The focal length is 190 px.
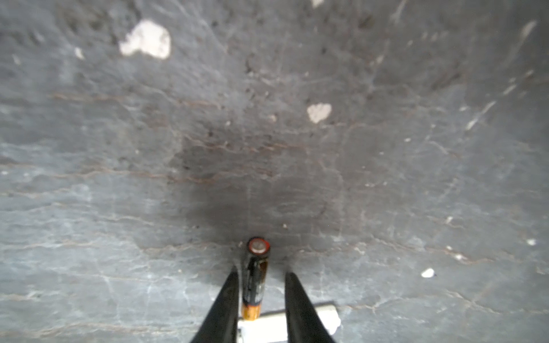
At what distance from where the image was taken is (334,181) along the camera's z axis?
75mm

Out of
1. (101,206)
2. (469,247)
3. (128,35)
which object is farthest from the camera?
(469,247)

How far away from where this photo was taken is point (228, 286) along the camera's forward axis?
8.1 centimetres

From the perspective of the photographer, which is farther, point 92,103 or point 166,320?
point 166,320

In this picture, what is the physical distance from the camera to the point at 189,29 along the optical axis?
51 mm

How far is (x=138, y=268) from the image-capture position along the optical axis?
86 millimetres

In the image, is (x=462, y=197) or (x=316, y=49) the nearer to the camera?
(x=316, y=49)

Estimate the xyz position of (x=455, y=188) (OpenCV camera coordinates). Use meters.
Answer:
(0.083, 0.007, 0.083)

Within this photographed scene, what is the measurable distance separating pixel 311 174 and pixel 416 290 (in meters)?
0.107

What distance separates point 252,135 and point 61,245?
0.288 feet

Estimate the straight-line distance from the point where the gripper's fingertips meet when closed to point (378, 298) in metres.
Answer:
0.076

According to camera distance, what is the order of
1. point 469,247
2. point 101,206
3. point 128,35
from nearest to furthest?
point 128,35 < point 101,206 < point 469,247

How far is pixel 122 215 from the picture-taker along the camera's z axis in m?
0.074

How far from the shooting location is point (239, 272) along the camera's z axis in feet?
0.306

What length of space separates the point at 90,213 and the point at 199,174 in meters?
0.044

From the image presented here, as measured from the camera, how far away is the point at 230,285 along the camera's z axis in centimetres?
8.2

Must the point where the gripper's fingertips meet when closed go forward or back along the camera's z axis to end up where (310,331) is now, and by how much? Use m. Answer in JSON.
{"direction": "back", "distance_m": 0.036}

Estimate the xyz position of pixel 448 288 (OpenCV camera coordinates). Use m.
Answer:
(0.113, 0.066, 0.117)

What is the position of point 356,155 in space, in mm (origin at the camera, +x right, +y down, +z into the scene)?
(35, -6, 71)

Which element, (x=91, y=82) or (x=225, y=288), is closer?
(x=91, y=82)

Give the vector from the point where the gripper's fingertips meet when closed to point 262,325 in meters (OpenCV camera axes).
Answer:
(0.001, 0.033, 0.017)

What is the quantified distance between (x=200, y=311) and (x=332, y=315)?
0.251 ft

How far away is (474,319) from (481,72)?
170 mm

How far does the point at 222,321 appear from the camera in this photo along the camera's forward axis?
0.203 ft

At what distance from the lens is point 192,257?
0.086m

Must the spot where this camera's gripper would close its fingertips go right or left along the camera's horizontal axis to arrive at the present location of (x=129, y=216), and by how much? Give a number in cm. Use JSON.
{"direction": "left", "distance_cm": 5.0}

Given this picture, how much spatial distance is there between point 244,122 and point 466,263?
5.62 inches
